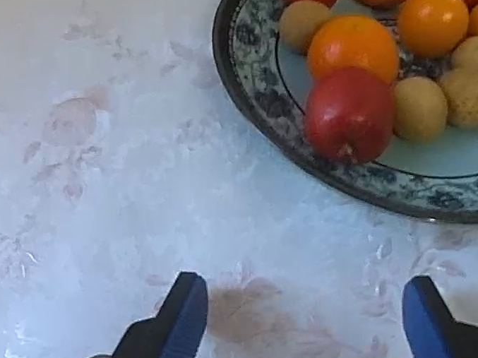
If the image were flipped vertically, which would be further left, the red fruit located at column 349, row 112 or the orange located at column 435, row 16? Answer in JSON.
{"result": "the red fruit"}
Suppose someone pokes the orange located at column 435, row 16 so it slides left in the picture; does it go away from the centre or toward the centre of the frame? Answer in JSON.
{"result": "toward the centre"}
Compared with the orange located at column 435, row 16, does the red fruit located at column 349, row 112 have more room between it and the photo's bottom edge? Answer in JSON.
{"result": "no"}
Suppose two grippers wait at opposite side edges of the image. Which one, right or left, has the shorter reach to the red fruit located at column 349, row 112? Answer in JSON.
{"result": "right"}
